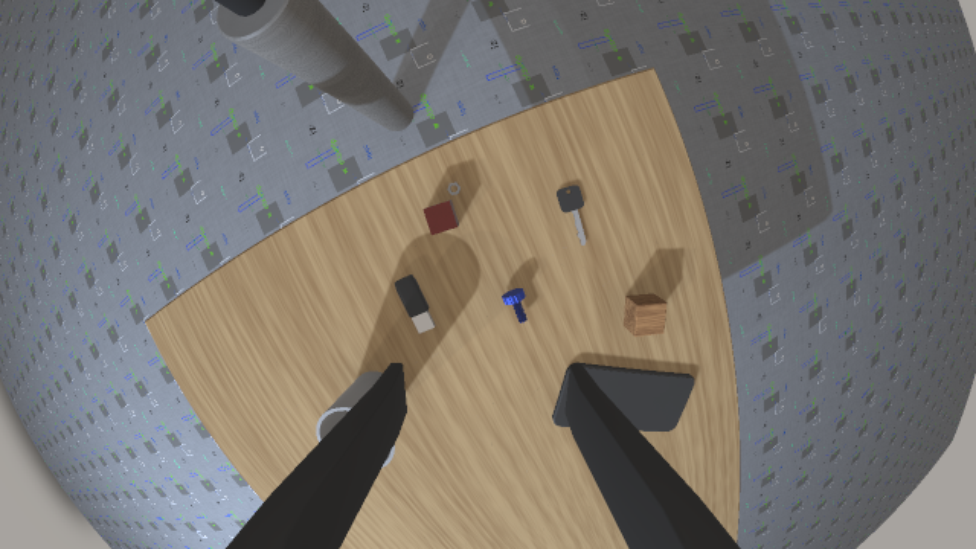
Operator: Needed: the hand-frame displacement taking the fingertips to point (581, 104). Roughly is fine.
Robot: 80 mm right; 150 mm up; 189 mm forward.
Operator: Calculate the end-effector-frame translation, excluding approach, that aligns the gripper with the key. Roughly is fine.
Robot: 72 mm right; 61 mm up.
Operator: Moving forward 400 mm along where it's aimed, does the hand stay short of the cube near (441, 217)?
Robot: No.
